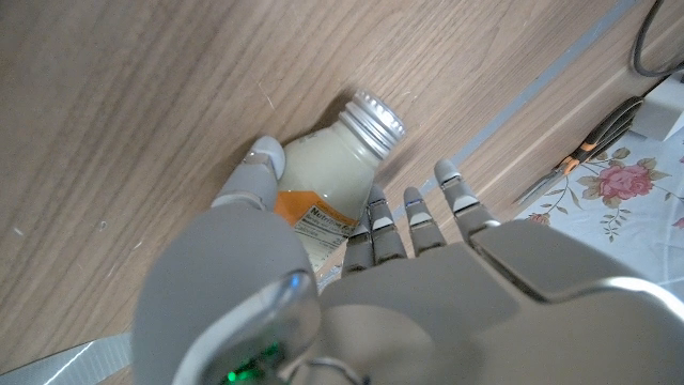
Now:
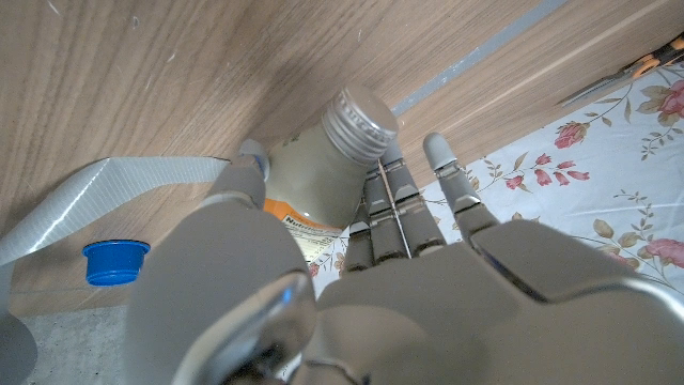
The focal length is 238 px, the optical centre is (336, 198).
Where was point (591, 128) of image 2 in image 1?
[552, 217]
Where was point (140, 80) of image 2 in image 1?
[103, 268]
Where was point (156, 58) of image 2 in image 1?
[123, 246]
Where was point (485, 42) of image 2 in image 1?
[432, 174]
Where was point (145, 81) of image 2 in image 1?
[109, 268]
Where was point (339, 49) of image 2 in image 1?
hidden
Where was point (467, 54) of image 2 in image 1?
[419, 184]
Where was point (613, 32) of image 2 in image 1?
[532, 148]
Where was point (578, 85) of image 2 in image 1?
[524, 186]
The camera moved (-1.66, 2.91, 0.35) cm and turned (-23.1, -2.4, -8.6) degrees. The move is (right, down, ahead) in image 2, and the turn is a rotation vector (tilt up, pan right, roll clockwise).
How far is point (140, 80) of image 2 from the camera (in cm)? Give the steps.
In image 1: (103, 268)
Lens distortion: small, but non-square pixels can throw off triangulation
Depth by eye ≈ 17.2 cm
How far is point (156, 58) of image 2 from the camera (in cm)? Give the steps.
In image 1: (123, 246)
Lens distortion: small, but non-square pixels can throw off triangulation
Depth by eye ≈ 16.2 cm
